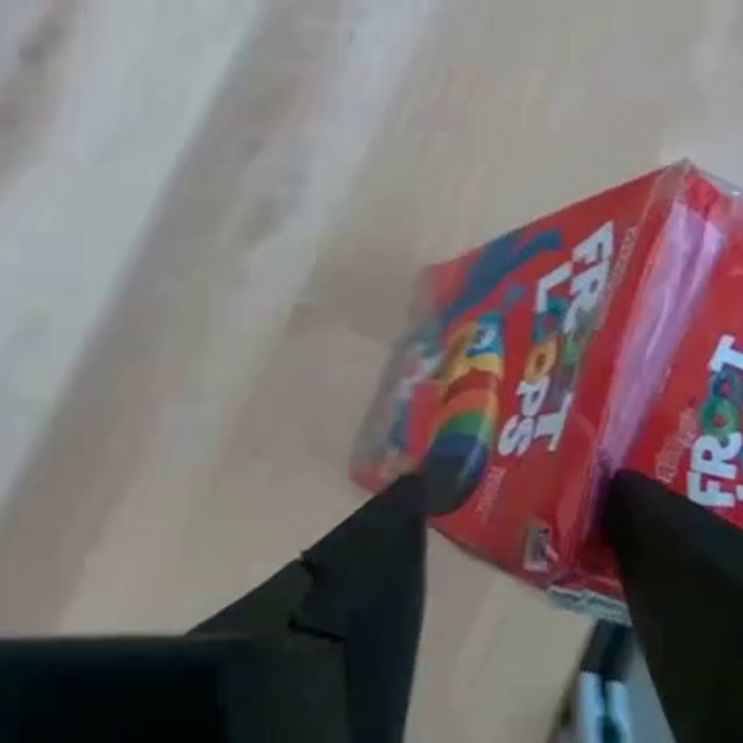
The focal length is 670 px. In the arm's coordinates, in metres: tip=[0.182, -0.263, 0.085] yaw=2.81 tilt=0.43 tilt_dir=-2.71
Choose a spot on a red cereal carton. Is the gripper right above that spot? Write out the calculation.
Red cereal carton: pixel (601, 372)
Spot straight below the gripper: (514, 495)
Gap right in the picture ≈ 0.011 m
Gap up in the picture ≈ 0.021 m
Picture right, in the arm's axes = (cos(yaw), sin(yaw)) = (cos(2.81), sin(2.81)) = (-0.946, 0.326)
Picture up, in the arm's axes = (-sin(yaw), cos(yaw)) = (-0.326, -0.946)
Move = gap right × picture right + gap up × picture up = 0.011 × (-0.946, 0.326) + 0.021 × (-0.326, -0.946) = (-0.017, -0.016) m
New position = tip + move = (0.182, -0.263) + (-0.017, -0.016) = (0.165, -0.279) m
Length of the move = √((-0.017)² + (-0.016)²) = 0.023 m
Lined up (within 0.02 m)? 0.023 ≥ 0.02, so no
